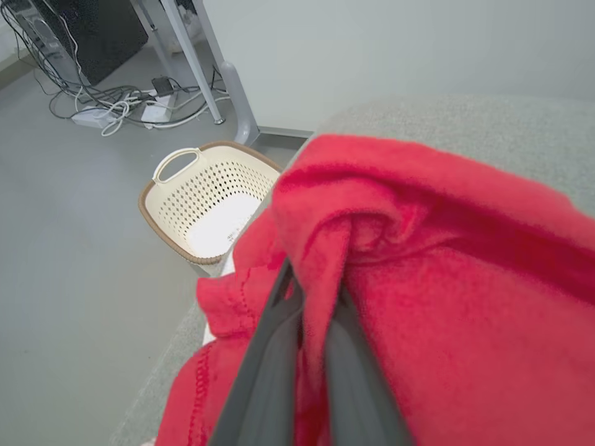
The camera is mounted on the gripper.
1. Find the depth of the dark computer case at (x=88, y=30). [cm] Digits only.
141.6
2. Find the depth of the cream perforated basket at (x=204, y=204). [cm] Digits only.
73.0
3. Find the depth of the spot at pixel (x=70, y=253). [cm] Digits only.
81.0
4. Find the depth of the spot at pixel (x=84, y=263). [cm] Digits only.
77.5
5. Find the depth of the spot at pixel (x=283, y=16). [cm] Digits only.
57.5
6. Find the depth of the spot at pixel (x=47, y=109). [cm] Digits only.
148.8
